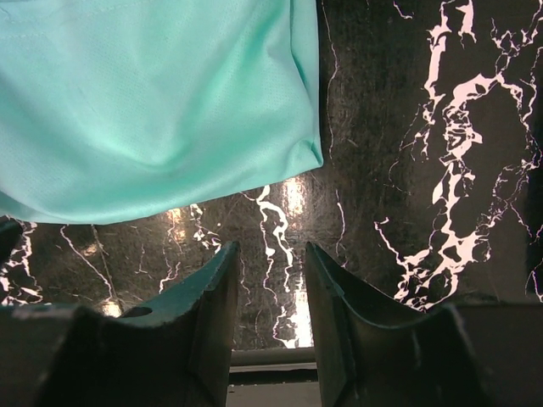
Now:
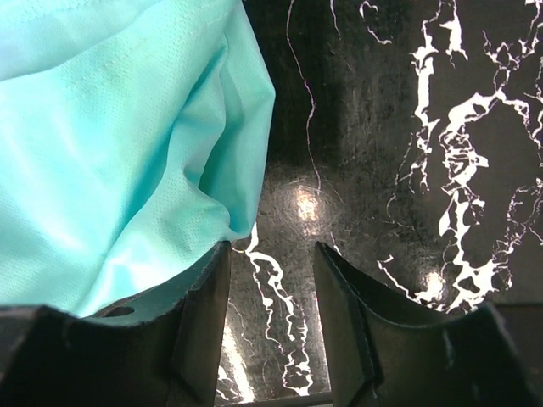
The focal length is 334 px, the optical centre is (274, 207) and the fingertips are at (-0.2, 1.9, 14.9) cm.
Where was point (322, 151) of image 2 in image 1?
[339, 111]
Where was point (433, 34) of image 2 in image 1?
[448, 15]
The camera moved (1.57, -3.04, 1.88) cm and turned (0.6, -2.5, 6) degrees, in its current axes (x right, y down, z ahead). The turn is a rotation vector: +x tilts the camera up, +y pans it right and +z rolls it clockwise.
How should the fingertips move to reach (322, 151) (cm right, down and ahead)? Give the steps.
Same point in image 1: (339, 111)
Lens distortion: small
Without the rotation = (339, 111) rotated by (-0.6, 2.5, -6) degrees = (344, 107)
Parallax in y = 107 - 151 = -44 px
Pixels from centre = 107 - 207 = -100 px
Depth = (focal length * move down - pixels from centre * move ahead) / parallax = (334 * (-3.04) - (-100) * 1.88) / (-44) = (-1015.36 - (-188)) / (-44) = -827.36 / (-44) = 18.8 cm
Right of the camera = (x - centre x) * depth / focal length = (322 - 274) * 18.8 / 334 = 2.7 cm
Down from the camera = (y - centre y) * depth / focal length = (151 - 207) * 18.8 / 334 = -3.2 cm
From the fingertips = (right, down, depth) - fingertips = (2.7, -3.2, 18.8) - (-0.2, 1.9, 14.9) = (2.9, -5.1, 3.9) cm
Between the fingers? no
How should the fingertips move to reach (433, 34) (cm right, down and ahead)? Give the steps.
Same point in image 1: (448, 15)
Lens distortion: small
Without the rotation = (448, 15) rotated by (-0.6, 2.5, -6) degrees = (444, -3)
Parallax in y = -3 - 34 = -37 px
Pixels from centre = -3 - 207 = -210 px
Depth = (focal length * move down - pixels from centre * move ahead) / parallax = (334 * (-3.04) - (-210) * 1.88) / (-37) = (-1015.36 - (-394.8)) / (-37) = -620.56 / (-37) = 16.8 cm
Right of the camera ≈ 8.1 cm
Down from the camera ≈ -8.8 cm
From the fingertips = (right, down, depth) - fingertips = (8.1, -8.8, 16.8) - (-0.2, 1.9, 14.9) = (8.3, -10.7, 1.9) cm
Between the fingers? no
